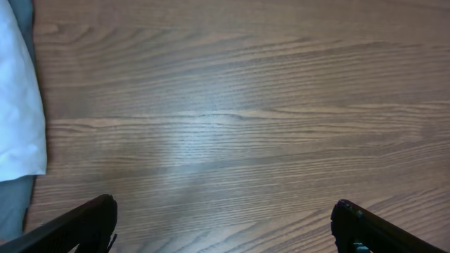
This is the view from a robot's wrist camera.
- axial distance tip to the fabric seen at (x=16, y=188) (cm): 11.5
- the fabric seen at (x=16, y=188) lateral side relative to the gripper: left
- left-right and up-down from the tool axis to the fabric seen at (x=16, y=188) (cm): 22.1 to the left, 9.2 down
